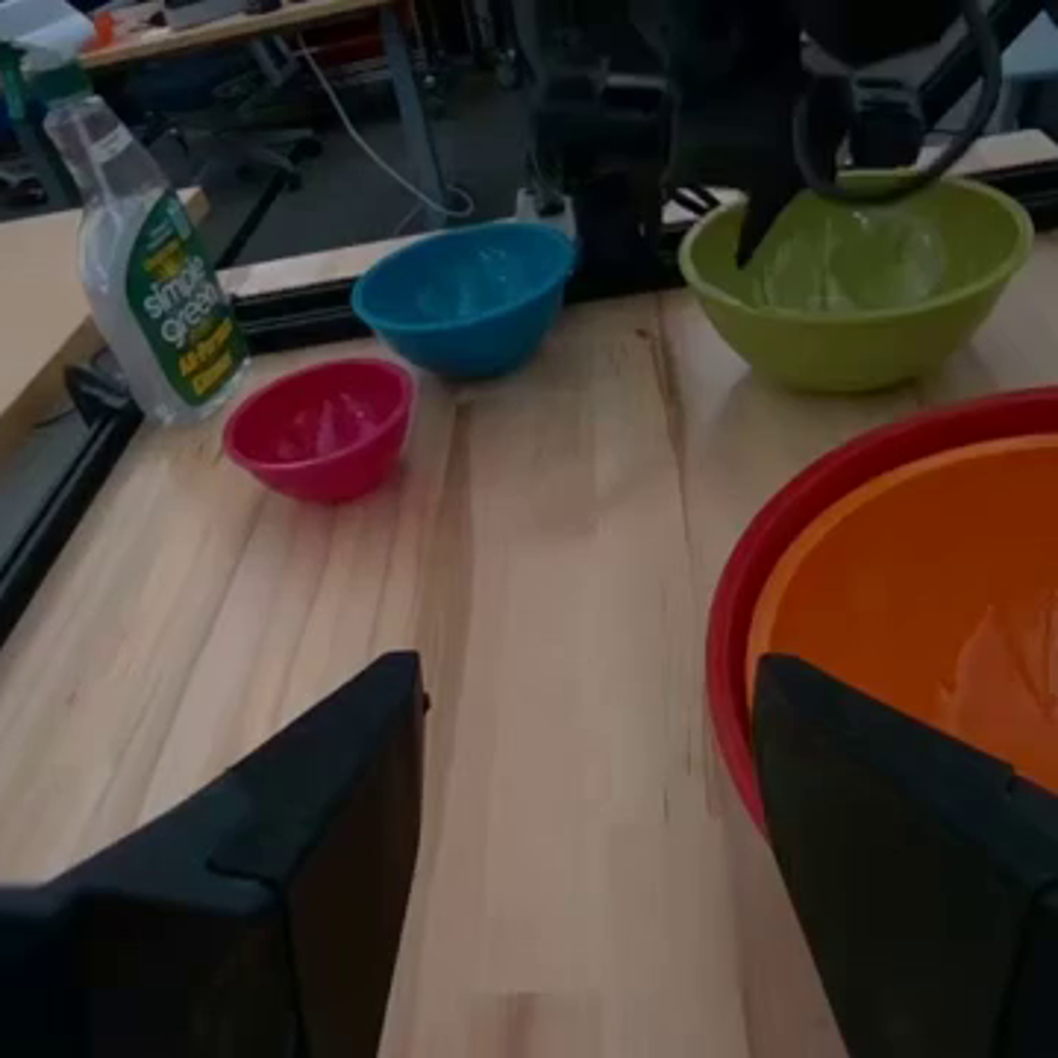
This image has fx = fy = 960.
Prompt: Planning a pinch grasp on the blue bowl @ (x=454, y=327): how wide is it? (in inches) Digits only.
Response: 5.6

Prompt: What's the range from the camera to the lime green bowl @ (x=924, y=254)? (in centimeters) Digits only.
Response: 58.7

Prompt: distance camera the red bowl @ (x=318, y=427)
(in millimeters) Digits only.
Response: 604

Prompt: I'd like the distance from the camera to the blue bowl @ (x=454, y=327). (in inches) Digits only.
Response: 23.5

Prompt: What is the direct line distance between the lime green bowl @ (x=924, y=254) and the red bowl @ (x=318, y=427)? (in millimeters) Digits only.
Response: 393

